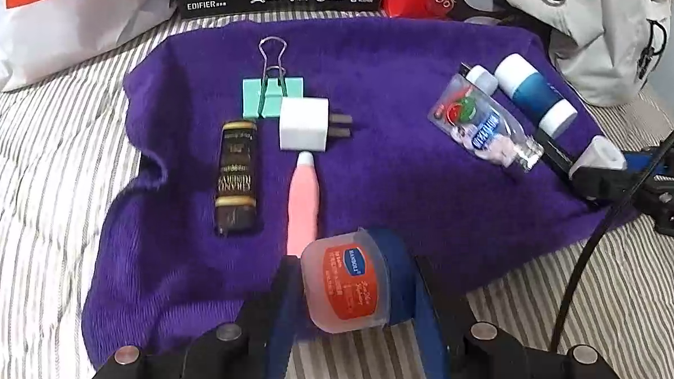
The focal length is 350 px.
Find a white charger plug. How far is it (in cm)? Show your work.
Position in the image: (303, 123)
Opposite edges: (314, 151), (316, 98)
Size in the image = sqrt((316 - 314)^2 + (151 - 98)^2) = 53 px
Physical size ≈ 3.2 cm
Distance = focal length * physical size / size in the image = 350 * 3.2 / 53 = 21.1 cm
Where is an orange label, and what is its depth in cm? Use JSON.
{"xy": [350, 283], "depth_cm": 10.4}
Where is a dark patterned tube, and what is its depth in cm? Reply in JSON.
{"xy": [236, 174], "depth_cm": 19.0}
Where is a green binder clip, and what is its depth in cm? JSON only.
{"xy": [270, 93], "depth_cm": 22.2}
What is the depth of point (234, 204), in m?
0.179
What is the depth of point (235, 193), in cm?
18.2
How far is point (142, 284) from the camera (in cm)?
12.4
